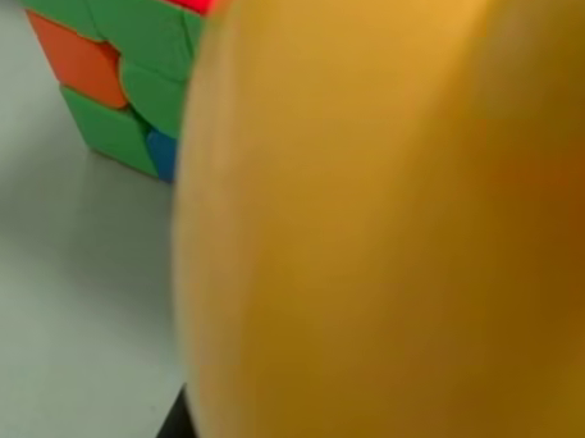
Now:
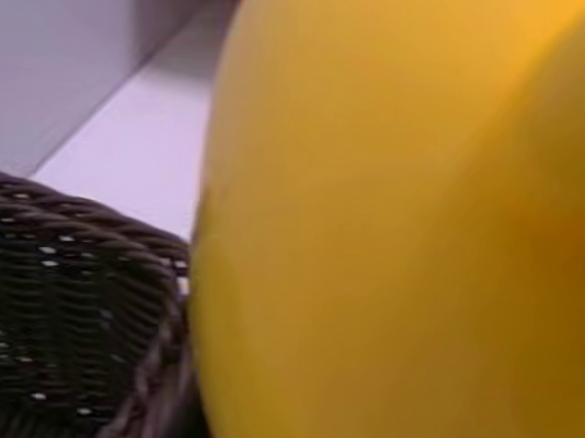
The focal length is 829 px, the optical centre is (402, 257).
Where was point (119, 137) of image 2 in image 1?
out of view
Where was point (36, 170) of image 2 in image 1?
out of view
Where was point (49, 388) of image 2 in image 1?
out of view
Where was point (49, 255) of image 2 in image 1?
out of view
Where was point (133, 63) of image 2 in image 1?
out of view
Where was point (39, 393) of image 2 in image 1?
out of view
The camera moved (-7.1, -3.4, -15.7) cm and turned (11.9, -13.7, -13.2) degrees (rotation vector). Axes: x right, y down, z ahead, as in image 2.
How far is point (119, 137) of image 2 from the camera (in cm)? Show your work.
In image 1: out of view, so can't triangulate
Estimated depth ~ 44.3 cm
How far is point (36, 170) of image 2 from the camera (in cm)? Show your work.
In image 1: out of view, so can't triangulate
Estimated depth ~ 42.8 cm
